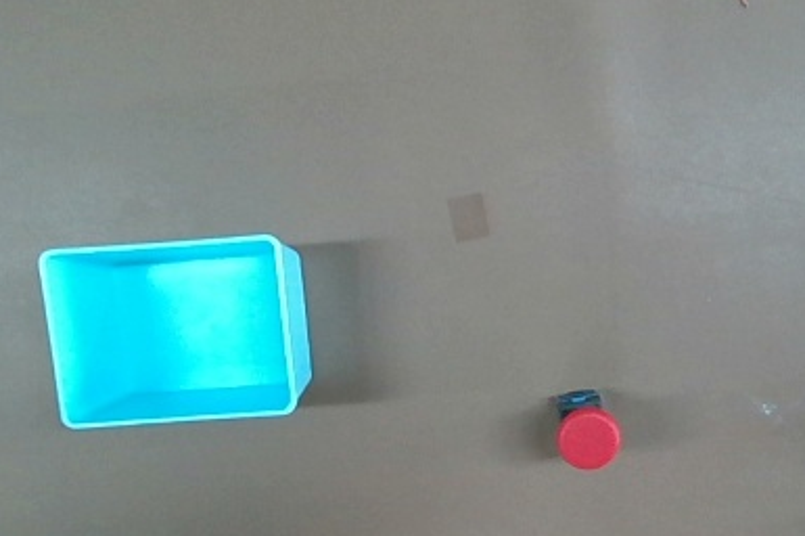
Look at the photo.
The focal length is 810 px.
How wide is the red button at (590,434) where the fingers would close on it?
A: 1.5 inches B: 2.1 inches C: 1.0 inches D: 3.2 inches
A
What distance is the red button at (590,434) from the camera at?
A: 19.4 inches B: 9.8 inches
A
